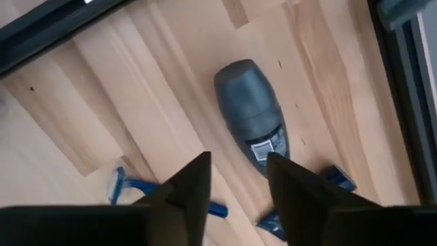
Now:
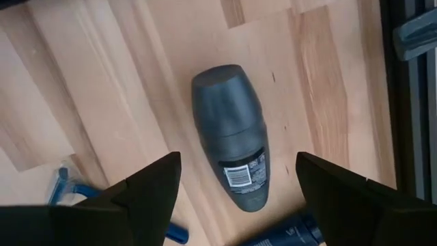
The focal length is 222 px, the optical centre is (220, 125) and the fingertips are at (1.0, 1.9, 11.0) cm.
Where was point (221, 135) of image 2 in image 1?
[244, 118]
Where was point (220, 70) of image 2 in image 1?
[236, 66]
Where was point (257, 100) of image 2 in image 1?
[270, 86]
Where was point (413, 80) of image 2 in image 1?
[401, 46]
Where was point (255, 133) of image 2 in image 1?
[271, 113]
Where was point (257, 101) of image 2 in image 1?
[269, 87]
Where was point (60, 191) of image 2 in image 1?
[120, 186]
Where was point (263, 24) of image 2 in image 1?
[263, 20]
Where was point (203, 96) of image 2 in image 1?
[226, 89]
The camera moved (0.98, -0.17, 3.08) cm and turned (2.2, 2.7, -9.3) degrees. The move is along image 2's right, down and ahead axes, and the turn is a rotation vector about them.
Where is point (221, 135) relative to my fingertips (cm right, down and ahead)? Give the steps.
Match in image 1: (244, 118)
Lens distortion: small
Corrected for the turn = (244, 118) rotated by (-2.2, -2.7, 9.3) degrees = (234, 130)
Shift in x = 234 - 221 = 13 px
Pixels from centre = 234 - 220 = 14 px
Depth = (focal length × move right - pixels from centre × move ahead) / shift = (222 × 0.98 - 14 × 3.08) / 13 = (217.56 - 43.12) / 13 = 174.44 / 13 = 13.4 cm
Right of the camera = (x - centre x) × depth / focal length = (221 - 220) × 13.4 / 222 = 0.1 cm
Down from the camera = (y - centre y) × depth / focal length = (135 - 125) × 13.4 / 222 = 0.6 cm
From the fingertips = (right, down, depth) - fingertips = (0.1, 0.6, 13.4) - (1.0, 1.9, 11.0) = (-0.9, -1.3, 2.4) cm
Would closing now pinch that exact spot? no
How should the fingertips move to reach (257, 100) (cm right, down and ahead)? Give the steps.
Match in image 1: (270, 86)
Lens distortion: small
Corrected for the turn = (270, 86) rotated by (-2.2, -2.7, 9.3) degrees = (264, 103)
Shift in x = 264 - 257 = 7 px, too small to triangulate
Depth ≈ 13.7 cm
Right of the camera = (x - centre x) × depth / focal length = (257 - 220) × 13.7 / 222 = 2.3 cm
Down from the camera = (y - centre y) × depth / focal length = (100 - 125) × 13.7 / 222 = -1.5 cm
From the fingertips = (right, down, depth) - fingertips = (2.3, -1.5, 13.7) - (1.0, 1.9, 11.0) = (1.3, -3.4, 2.7) cm
Would closing now pinch that exact spot? no
